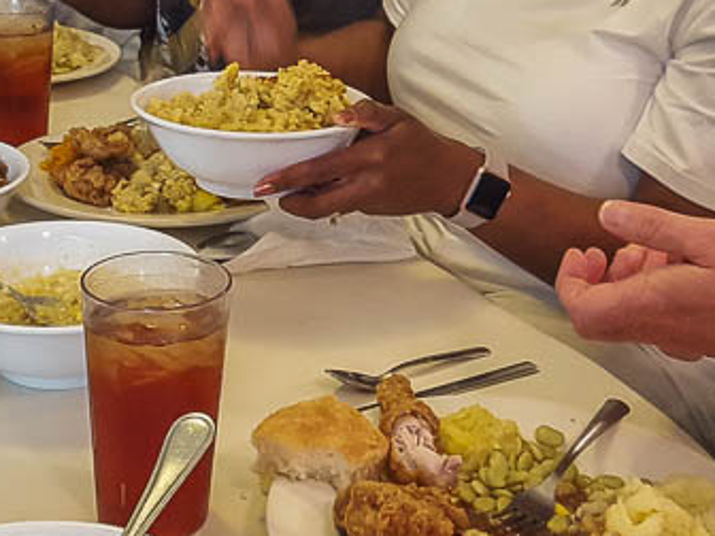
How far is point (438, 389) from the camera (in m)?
1.16
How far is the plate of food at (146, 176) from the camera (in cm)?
152.1
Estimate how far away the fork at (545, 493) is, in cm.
97.6
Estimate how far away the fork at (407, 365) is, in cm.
114.4
